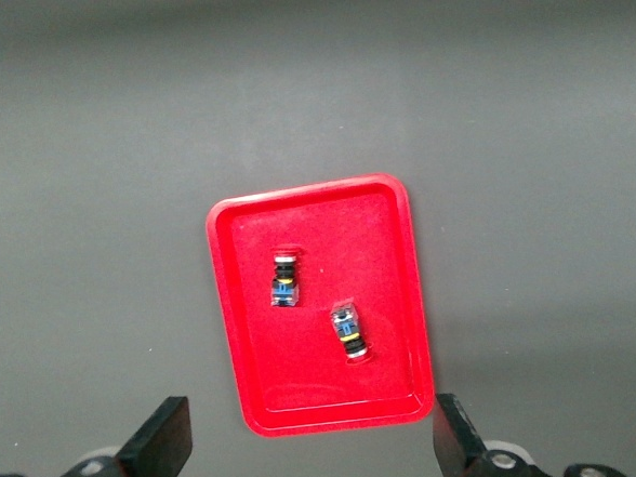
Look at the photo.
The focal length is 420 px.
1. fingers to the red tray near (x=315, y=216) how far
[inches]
16.6 inches away.
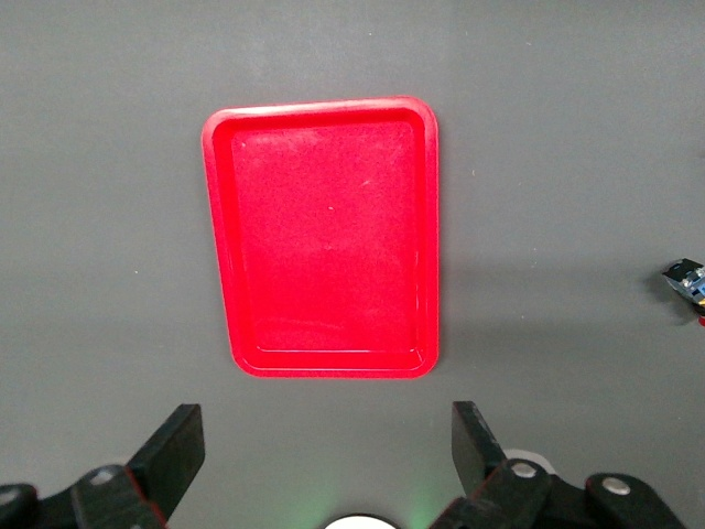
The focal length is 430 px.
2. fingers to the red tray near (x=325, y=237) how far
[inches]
14.8 inches away.
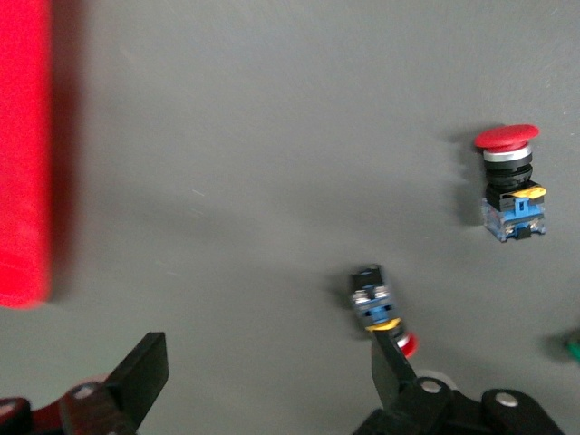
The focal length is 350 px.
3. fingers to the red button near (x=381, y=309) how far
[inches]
5.7 inches away.
